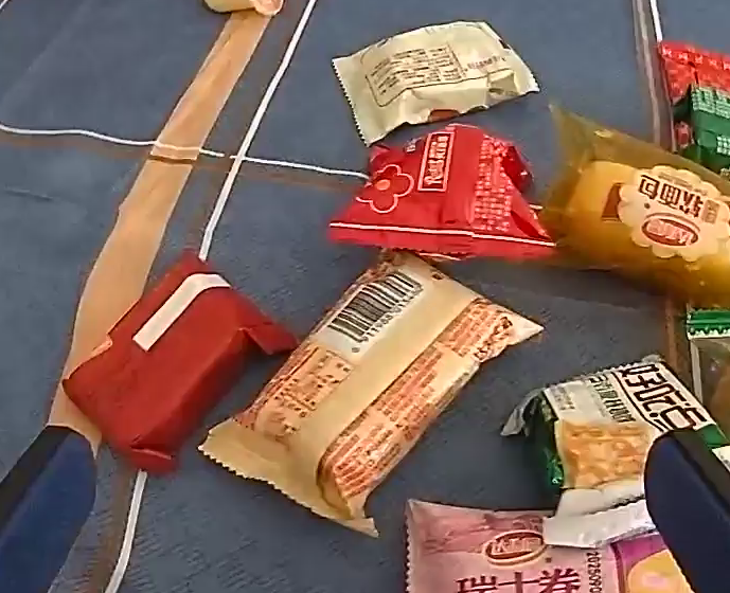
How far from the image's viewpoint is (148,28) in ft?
1.13

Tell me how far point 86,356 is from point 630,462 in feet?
0.65

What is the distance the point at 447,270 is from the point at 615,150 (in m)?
0.08

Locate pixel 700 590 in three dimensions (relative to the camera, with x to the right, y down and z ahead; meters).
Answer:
(0.052, 0.047, 0.085)

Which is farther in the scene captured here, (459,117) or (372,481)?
(459,117)

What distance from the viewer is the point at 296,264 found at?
0.26 meters

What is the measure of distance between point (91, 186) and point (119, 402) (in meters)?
0.12

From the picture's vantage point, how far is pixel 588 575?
16.3cm

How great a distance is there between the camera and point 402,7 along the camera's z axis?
33.8 centimetres

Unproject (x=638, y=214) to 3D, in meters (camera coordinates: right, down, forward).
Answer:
(0.095, -0.027, 0.211)

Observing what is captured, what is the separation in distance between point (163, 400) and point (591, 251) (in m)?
0.16

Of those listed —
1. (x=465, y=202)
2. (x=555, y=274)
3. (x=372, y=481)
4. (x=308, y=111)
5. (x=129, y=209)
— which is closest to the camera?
(x=372, y=481)

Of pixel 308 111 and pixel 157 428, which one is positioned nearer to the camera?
pixel 157 428

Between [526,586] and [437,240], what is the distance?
0.374 feet

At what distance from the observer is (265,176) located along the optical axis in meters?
0.28

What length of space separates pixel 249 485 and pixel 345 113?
17.6cm

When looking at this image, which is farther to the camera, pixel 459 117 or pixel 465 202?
pixel 459 117

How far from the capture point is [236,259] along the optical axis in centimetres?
26.2

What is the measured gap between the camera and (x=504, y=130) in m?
0.29

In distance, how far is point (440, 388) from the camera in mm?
199

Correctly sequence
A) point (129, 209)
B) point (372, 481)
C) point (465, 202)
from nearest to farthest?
1. point (372, 481)
2. point (465, 202)
3. point (129, 209)

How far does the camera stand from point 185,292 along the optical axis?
0.743 feet

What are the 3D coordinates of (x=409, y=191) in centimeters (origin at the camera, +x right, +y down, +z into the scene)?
(1.5, -3.6, 22.2)
